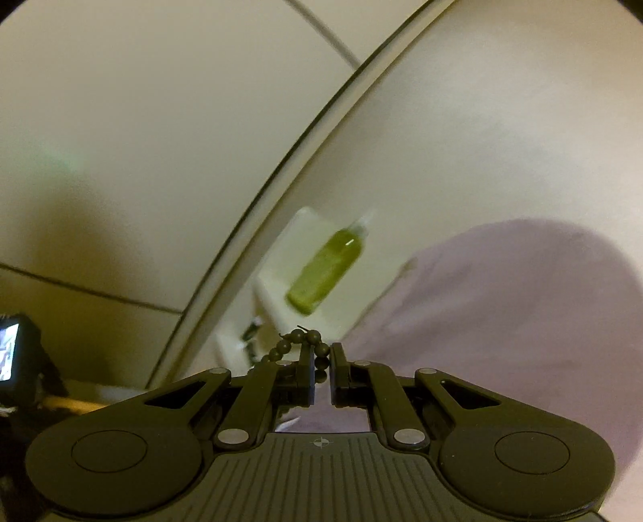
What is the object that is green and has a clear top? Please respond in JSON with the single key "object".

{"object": "bottle"}

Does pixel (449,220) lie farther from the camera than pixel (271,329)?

no

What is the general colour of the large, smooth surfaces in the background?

The large background surfaces are a pale cream or off-white colour.

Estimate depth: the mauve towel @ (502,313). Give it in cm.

29.2

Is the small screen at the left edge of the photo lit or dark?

The small screen is lit.

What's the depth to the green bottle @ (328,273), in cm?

42.7

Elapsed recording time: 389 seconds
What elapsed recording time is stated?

The stated elapsed recording time is 389 seconds.

